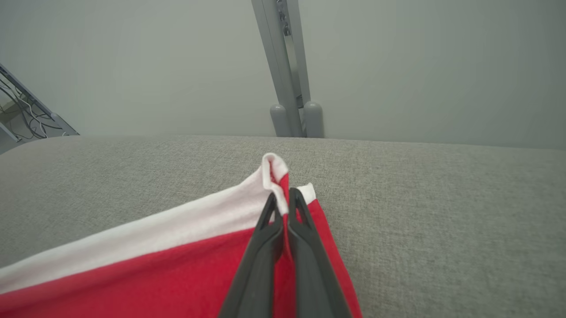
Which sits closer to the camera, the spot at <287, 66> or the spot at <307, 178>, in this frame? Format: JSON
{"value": "spot at <307, 178>"}
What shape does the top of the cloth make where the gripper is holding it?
It is pinched up into a small raised peak.
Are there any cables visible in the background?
Yes, some dark cables are visible at the left edge.
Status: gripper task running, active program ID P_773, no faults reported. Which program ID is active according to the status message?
P_773
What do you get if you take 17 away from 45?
Taking 17 away from 45 leaves 28.
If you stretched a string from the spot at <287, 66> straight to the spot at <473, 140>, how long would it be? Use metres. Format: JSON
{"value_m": 0.388}
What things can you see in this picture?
I can see a red and white cloth, dark gripper fingers, a speckled grey surface, a pale grey panel, metal framing and some cables.
